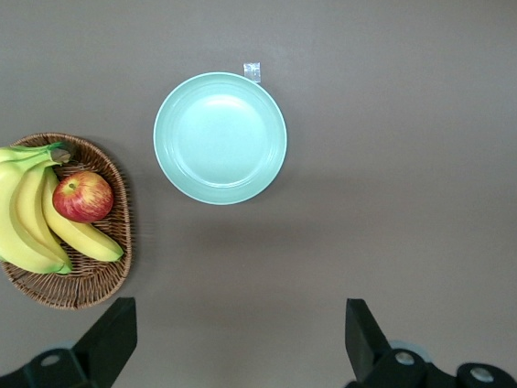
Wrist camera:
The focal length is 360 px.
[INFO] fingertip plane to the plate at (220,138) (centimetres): 39
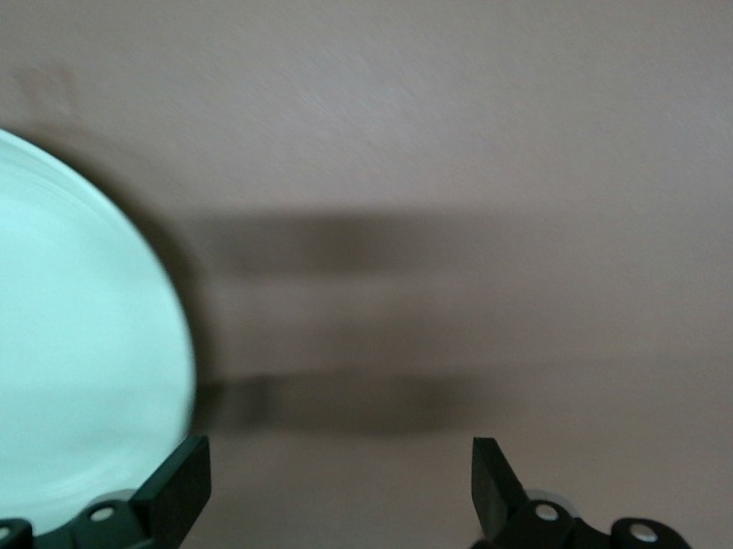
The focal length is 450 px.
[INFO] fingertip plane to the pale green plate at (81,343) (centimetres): 4
